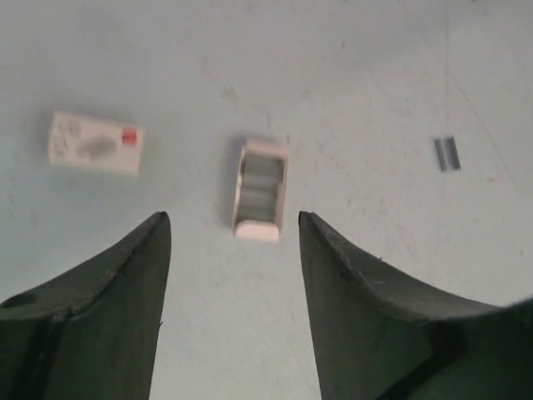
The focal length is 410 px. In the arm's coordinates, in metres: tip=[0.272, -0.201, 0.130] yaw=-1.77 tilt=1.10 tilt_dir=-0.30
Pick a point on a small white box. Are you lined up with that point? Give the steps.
Small white box: at (94, 143)
Going straight down, the gripper lands at: (197, 237)
Offset right in the picture ≈ -0.066 m
Offset up in the picture ≈ 0.056 m
Picture right, in the arm's axes = (cos(yaw), sin(yaw)) = (cos(-1.77), sin(-1.77)) = (-0.198, -0.980)
Picture up, in the arm's axes = (-sin(yaw), cos(yaw)) = (0.980, -0.198)
Move = offset right × picture right + offset up × picture up = -0.066 × (-0.198, -0.980) + 0.056 × (0.980, -0.198) = (0.068, 0.054) m
New position = tip + move = (0.272, -0.201) + (0.068, 0.054) = (0.340, -0.147) m
Length of the move = √(0.068² + 0.054²) = 0.087 m
Lined up (within 0.02 m)? 0.087 ≥ 0.02, so no
